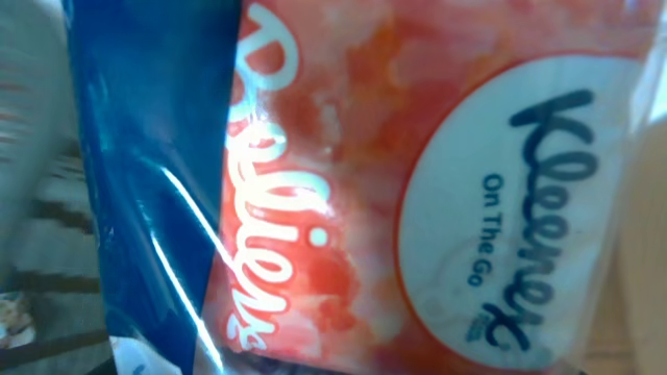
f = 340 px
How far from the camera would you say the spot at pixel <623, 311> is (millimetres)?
Close to 418 mm.

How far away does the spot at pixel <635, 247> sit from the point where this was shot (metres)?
Roughly 0.426 m from the viewpoint.

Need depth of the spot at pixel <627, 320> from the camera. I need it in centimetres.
It's about 41.5 cm away.

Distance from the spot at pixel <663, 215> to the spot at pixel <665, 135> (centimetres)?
Approximately 9.8 cm.

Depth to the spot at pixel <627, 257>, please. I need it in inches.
It's 17.0 in away.

